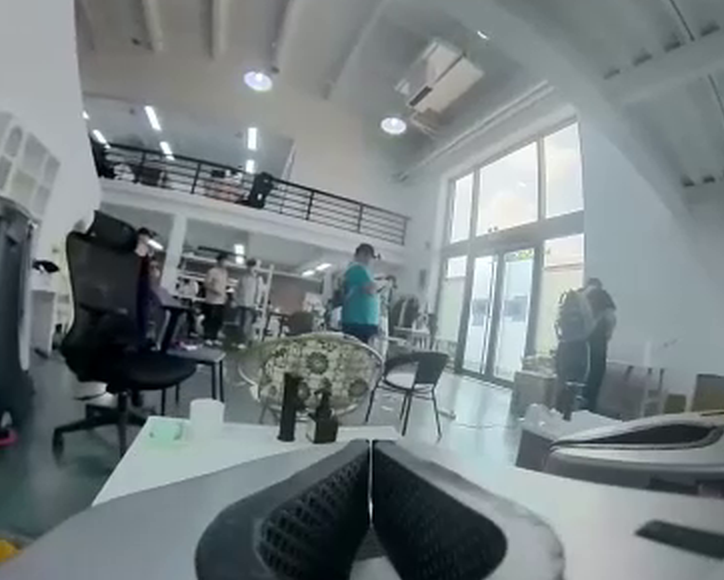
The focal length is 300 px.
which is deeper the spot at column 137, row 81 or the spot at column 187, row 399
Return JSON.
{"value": "spot at column 137, row 81"}

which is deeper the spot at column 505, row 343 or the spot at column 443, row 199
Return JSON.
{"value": "spot at column 443, row 199"}

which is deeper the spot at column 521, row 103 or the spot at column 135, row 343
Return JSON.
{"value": "spot at column 521, row 103"}

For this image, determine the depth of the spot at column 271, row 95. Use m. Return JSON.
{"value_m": 5.29}

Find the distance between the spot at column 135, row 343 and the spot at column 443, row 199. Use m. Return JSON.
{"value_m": 6.30}

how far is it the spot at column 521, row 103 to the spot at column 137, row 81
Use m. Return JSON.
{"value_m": 6.82}

